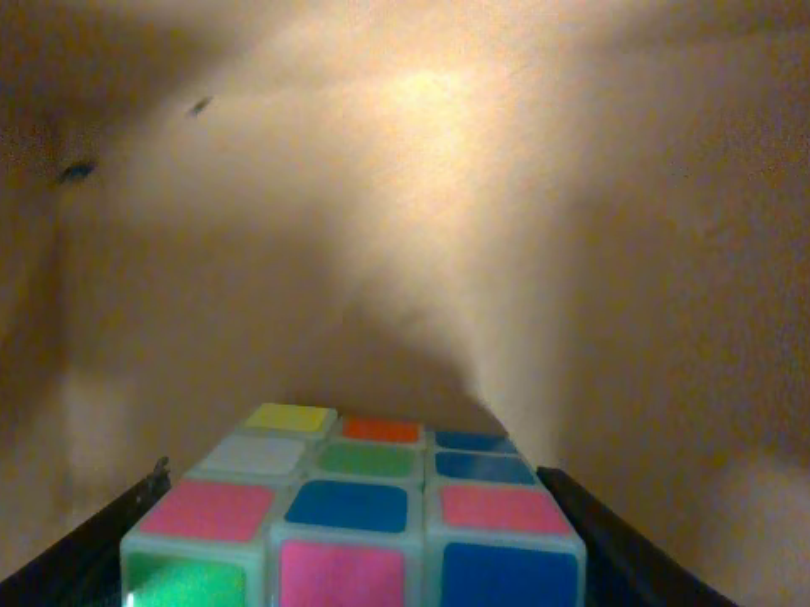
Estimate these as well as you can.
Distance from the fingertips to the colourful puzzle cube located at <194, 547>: 32 mm.
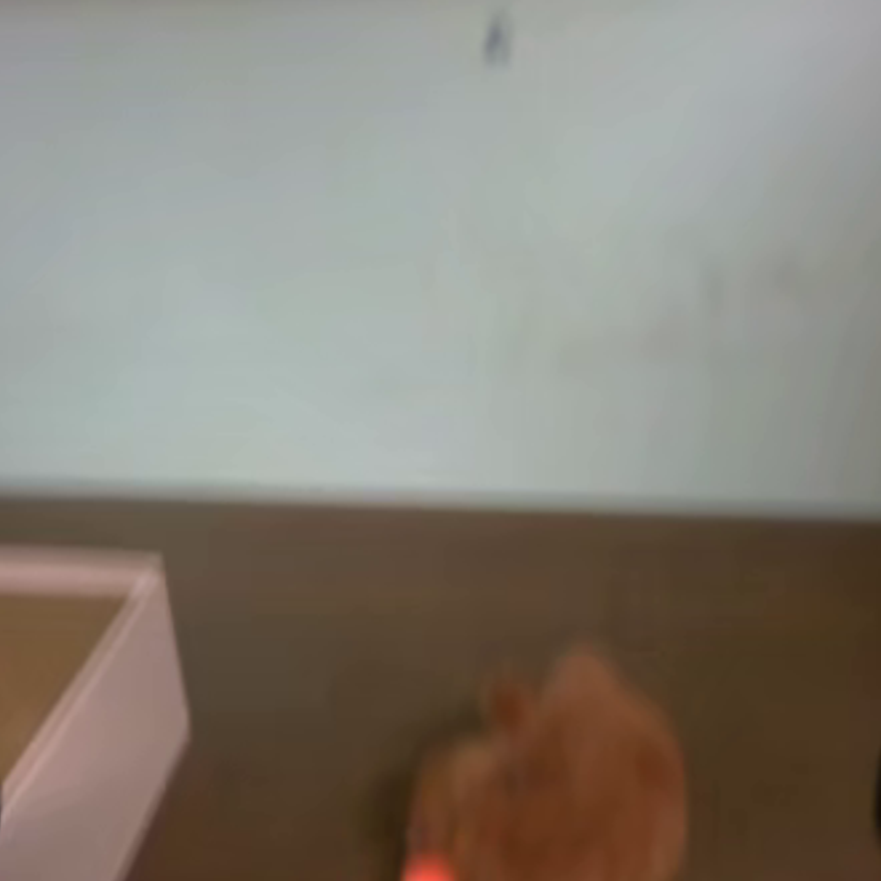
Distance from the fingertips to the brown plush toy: 263 mm.
